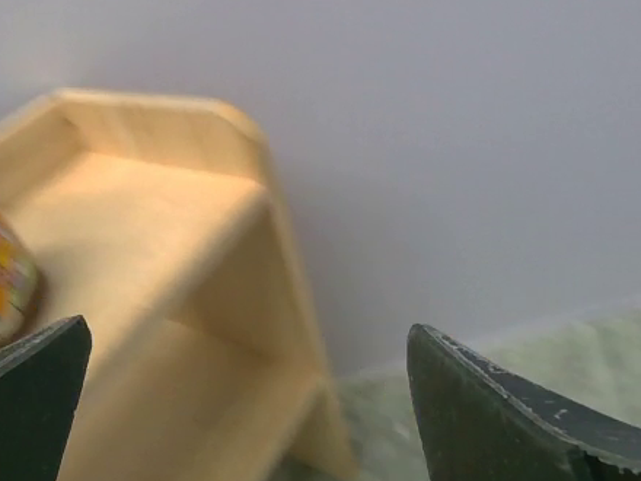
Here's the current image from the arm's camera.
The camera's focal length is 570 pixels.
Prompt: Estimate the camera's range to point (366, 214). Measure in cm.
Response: Its depth is about 61.9 centimeters.

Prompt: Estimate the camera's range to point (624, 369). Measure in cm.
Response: Its depth is about 72.8 centimeters.

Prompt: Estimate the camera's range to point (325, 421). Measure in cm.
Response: Its depth is about 58.6 centimeters.

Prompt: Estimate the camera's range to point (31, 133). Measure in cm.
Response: Its depth is about 43.5 centimeters.

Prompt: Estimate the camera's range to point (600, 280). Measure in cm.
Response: Its depth is about 74.8 centimeters.

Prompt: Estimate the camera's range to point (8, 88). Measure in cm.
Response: Its depth is about 45.4 centimeters.

